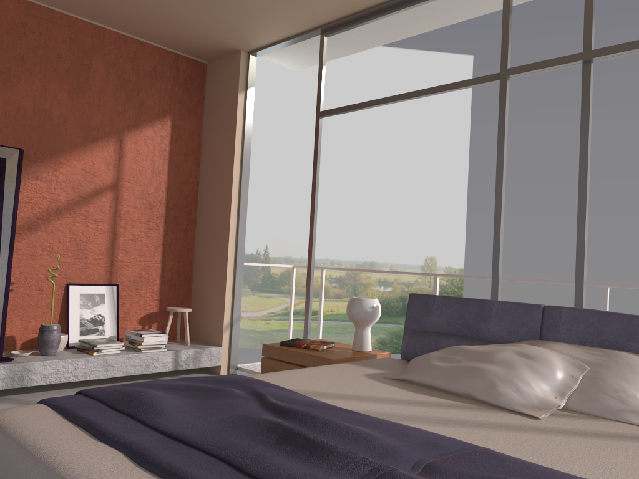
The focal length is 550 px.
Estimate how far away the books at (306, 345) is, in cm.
363.3
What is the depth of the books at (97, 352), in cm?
464.7
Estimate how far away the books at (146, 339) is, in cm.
492.7
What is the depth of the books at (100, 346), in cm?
465.6
